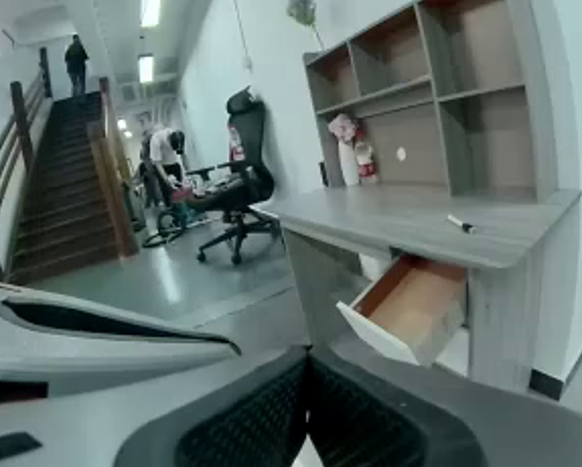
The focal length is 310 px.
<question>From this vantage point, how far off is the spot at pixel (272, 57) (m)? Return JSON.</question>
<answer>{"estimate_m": 1.741}</answer>
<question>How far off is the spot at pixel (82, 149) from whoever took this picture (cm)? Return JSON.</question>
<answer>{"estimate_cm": 361.0}</answer>
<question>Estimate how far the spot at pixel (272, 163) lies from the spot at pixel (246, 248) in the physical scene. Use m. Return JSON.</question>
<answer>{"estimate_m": 0.660}</answer>
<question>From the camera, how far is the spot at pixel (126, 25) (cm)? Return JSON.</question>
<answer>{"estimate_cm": 303.2}</answer>
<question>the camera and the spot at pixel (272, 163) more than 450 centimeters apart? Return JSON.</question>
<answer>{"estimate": false}</answer>
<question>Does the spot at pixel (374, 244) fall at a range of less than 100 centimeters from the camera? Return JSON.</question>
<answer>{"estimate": true}</answer>
